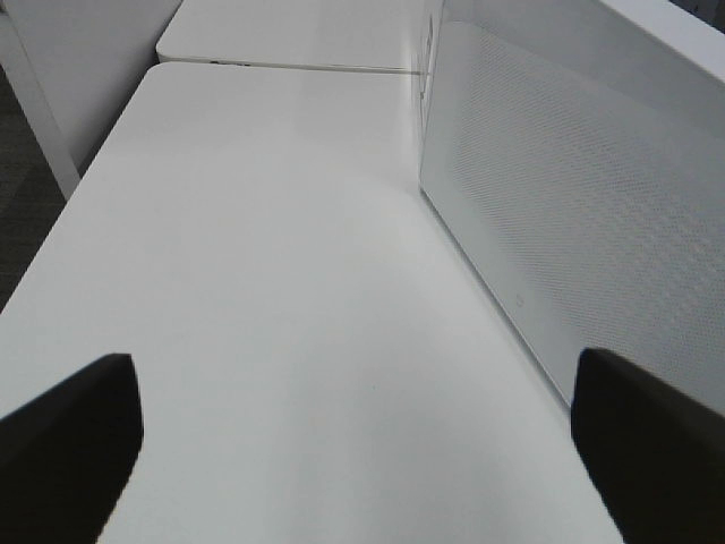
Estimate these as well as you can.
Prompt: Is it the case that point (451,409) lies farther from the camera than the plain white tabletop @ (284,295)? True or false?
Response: False

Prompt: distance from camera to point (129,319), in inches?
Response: 17.0 in

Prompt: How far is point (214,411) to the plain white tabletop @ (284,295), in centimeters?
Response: 10.7 cm

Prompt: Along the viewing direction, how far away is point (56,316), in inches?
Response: 17.0 in

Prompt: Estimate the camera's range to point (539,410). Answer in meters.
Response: 0.379 m

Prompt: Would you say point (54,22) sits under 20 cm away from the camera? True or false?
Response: False

